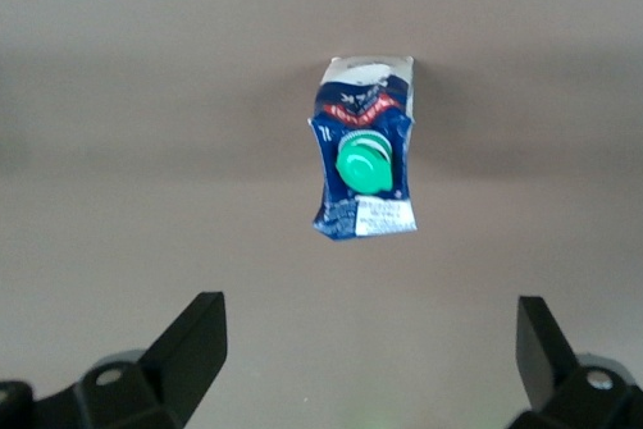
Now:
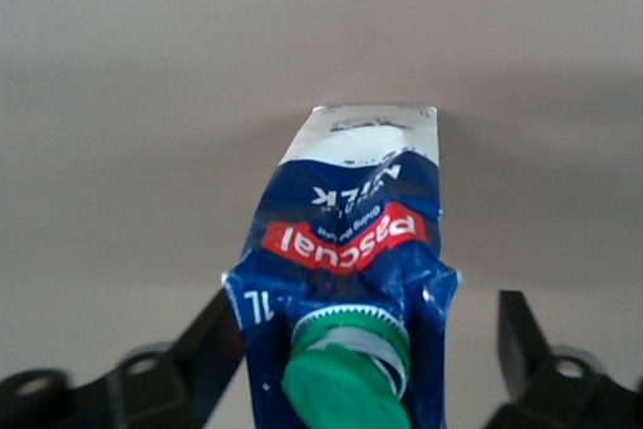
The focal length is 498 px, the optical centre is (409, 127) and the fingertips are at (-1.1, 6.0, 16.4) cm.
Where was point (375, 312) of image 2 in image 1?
[375, 134]
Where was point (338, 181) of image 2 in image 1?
[354, 91]
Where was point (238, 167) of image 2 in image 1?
[283, 98]
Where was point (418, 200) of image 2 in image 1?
[396, 94]
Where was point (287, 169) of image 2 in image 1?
[326, 86]
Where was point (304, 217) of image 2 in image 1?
[339, 104]
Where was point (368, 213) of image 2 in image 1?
[371, 101]
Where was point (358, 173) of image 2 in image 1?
[364, 88]
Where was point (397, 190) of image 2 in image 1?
[386, 90]
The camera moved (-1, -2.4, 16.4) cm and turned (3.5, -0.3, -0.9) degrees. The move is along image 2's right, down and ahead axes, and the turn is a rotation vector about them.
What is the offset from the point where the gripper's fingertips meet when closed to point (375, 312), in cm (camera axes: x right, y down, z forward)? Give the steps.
Match in image 1: (375, 134)
Lens distortion: small
Corrected for the turn = (375, 134) rotated by (-3.5, 0.3, 0.9) degrees = (377, 164)
Disparity in y = 164 - 312 = -148 px
Pixels from centre = 164 - 127 = 37 px
Depth = (focal length × move down - pixels from centre × move ahead) / disparity = (498 × (-2.4) - 37 × 16.4) / (-148) = (-1195.2 - 606.8) / (-148) = -1802 / (-148) = 12.2 cm
Right of the camera = (x - centre x) × depth / focal length = (375 - 409) × 12.2 / 498 = -0.8 cm
Down from the camera = (y - centre y) × depth / focal length = (312 - 127) × 12.2 / 498 = 4.5 cm
Offset = (right, down, depth) - fingertips = (-0.8, 4.5, 12.2) - (-1.1, 6.0, 16.4) = (0.3, -1.5, -4.2) cm
If I closed now, would that point be between the fingertips? no
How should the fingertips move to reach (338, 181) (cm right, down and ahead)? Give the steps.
Match in image 1: (354, 91)
Lens distortion: small
Corrected for the turn = (354, 91) rotated by (-3.5, 0.3, 0.9) degrees = (357, 121)
Disparity in y = 121 - 181 = -60 px
Pixels from centre = 121 - 127 = -6 px
Depth = (focal length × move down - pixels from centre × move ahead) / disparity = (498 × (-2.4) - (-6) × 16.4) / (-60) = (-1195.2 - (-98.4)) / (-60) = -1096.8 / (-60) = 18.3 cm
Right of the camera = (x - centre x) × depth / focal length = (338 - 409) × 18.3 / 498 = -2.6 cm
Down from the camera = (y - centre y) × depth / focal length = (181 - 127) × 18.3 / 498 = 2.0 cm
Offset = (right, down, depth) - fingertips = (-2.6, 2.0, 18.3) - (-1.1, 6.0, 16.4) = (-1.5, -4.0, 1.9) cm
If I closed now, would that point be between the fingertips? no
